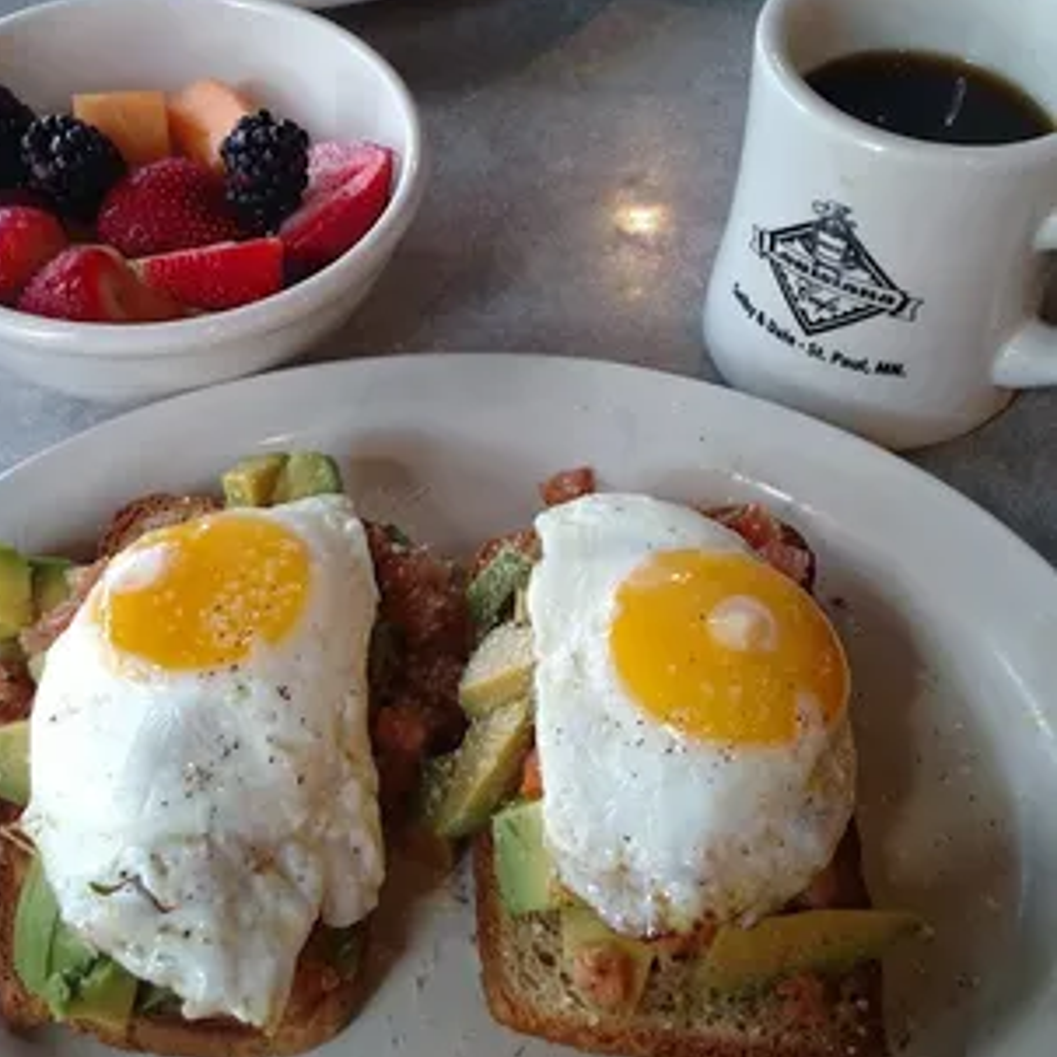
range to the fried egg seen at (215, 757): 19.4 inches
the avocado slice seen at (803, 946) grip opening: 0.5 inches
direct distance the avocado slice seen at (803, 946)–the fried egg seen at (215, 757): 4.9 inches
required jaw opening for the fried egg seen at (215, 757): 2.8 inches
